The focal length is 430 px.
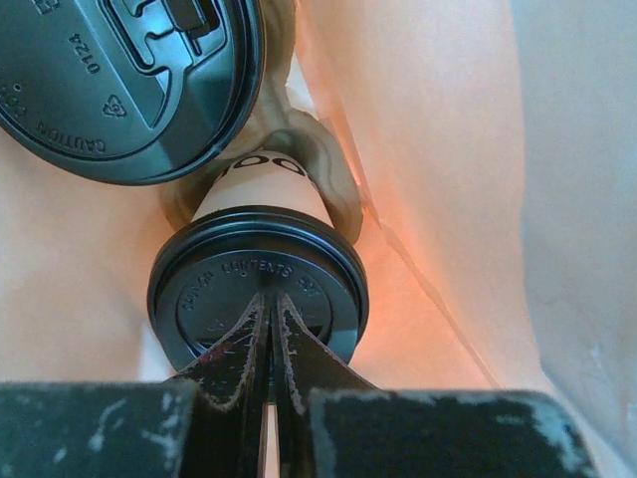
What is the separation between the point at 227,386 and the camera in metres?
0.073

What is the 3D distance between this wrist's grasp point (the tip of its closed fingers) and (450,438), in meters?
0.118

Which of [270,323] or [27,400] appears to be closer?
[27,400]

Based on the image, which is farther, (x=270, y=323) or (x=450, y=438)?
(x=270, y=323)

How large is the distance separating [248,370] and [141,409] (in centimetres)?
5.2

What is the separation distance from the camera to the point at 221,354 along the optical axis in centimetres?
9.1

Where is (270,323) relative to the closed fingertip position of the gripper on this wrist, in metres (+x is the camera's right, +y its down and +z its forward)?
(0.003, 0.001, -0.032)

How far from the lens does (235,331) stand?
0.106m

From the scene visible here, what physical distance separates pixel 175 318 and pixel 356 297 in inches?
2.48

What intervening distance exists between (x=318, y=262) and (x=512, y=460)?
0.105 meters

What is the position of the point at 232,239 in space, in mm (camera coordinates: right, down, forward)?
(-27, 0, 134)

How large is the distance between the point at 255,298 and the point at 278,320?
2.3 centimetres

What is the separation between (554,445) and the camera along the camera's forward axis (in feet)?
0.108

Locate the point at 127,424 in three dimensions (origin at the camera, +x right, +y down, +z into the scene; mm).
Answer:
(-14, 14, 31)

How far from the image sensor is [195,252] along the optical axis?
0.442ft

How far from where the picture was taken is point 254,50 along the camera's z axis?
0.132m

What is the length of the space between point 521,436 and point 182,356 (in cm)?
14.3

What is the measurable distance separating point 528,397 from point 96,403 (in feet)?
0.112

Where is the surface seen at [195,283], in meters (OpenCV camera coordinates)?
(-0.040, 0.014, 0.138)

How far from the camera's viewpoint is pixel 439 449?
3.2 cm

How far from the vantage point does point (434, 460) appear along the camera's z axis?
0.031 m

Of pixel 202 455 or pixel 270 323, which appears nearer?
pixel 202 455

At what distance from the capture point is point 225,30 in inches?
4.93
